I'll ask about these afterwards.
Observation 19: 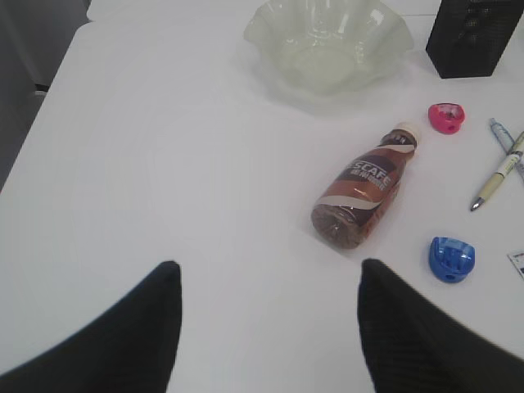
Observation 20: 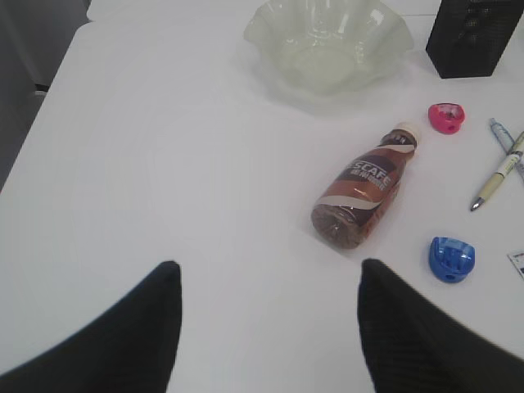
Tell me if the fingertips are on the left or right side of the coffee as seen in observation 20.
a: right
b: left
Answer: b
